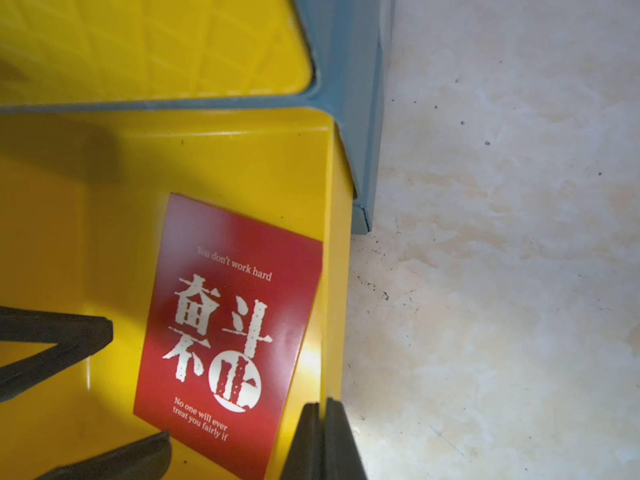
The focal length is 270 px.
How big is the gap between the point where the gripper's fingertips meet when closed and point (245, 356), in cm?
6.6

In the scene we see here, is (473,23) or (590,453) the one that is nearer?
(590,453)

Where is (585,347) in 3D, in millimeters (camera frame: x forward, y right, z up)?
(166, 171, -64)

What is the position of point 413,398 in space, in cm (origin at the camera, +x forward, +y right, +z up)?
(18.6, 6.7, -10.6)

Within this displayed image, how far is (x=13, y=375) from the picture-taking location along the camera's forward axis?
120 millimetres

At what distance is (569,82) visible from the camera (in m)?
0.19

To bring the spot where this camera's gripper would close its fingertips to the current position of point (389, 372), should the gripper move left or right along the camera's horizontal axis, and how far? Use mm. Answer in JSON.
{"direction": "right", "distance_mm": 48}

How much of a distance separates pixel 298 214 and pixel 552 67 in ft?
0.71

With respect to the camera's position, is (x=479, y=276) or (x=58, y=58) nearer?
(x=58, y=58)

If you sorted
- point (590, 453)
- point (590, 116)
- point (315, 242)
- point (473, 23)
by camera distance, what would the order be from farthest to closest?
point (473, 23), point (590, 116), point (590, 453), point (315, 242)

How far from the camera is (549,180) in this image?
187 millimetres

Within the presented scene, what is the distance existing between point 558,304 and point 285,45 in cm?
21.7

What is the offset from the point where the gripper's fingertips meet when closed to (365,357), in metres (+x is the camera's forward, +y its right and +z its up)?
(0.106, 0.032, -0.027)

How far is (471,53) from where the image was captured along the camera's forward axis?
0.21 metres

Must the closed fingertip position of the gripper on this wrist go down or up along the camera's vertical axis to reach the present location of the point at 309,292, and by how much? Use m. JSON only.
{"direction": "up", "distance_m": 0.030}

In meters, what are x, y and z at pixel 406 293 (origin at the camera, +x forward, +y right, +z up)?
(0.198, 0.065, -0.038)

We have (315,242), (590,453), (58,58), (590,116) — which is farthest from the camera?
(590,116)

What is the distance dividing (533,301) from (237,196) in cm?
20.1

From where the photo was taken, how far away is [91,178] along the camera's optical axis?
0.18m

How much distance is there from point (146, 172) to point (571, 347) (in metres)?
0.29

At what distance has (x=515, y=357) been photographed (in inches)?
6.88

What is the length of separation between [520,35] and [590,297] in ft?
0.60

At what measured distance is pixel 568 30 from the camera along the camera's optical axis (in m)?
0.20

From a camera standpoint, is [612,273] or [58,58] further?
[612,273]

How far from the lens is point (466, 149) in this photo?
20.4 cm

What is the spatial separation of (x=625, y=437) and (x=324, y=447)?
0.21 meters

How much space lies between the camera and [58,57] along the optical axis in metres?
0.07
